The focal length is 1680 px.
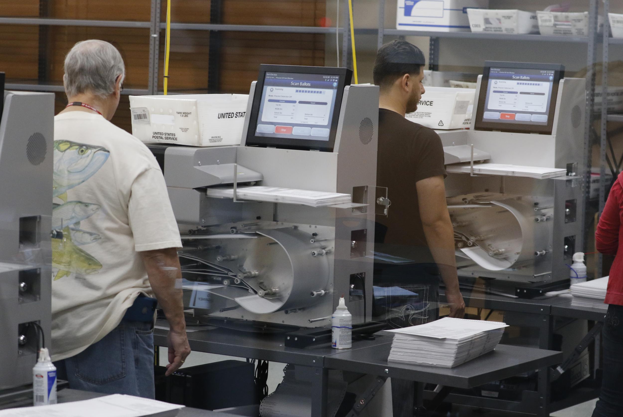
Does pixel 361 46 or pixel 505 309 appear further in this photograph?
pixel 361 46

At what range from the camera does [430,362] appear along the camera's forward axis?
173 inches

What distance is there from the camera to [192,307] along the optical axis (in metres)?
5.37

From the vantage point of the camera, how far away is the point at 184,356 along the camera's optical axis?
4496mm

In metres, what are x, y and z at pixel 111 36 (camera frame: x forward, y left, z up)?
(9.77, 1.16, 1.00)

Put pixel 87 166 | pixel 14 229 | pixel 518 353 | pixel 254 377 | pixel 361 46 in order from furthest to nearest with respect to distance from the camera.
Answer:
pixel 361 46 > pixel 254 377 > pixel 518 353 > pixel 87 166 > pixel 14 229

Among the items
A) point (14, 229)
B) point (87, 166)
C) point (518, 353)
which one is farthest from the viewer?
point (518, 353)

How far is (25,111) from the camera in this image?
10.2 feet

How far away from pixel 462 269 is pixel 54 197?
285 centimetres

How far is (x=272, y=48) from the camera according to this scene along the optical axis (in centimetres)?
929

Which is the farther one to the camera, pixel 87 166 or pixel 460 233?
pixel 460 233

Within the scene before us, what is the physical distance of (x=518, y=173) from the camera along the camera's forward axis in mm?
6074

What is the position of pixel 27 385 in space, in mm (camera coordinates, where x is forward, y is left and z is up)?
(3184, 537, -336)

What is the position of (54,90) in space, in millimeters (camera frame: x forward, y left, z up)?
(9859, 1507, 692)

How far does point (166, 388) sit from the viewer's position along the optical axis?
5750 mm

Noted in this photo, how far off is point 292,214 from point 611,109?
2.31 metres

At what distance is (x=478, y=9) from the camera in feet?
25.0

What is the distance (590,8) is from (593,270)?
1112 mm

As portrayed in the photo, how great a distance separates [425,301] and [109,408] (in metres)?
3.05

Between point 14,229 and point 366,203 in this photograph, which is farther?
point 366,203

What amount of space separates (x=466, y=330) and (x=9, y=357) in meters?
1.71

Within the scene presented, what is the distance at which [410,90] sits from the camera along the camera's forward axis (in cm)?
582

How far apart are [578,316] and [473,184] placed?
699 mm
